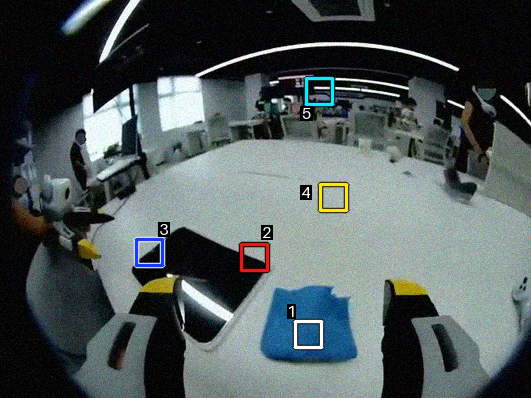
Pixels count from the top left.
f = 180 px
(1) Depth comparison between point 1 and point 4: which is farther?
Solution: point 4
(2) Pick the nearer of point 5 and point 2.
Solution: point 2
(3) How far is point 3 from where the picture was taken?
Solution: roughly 27.0 cm
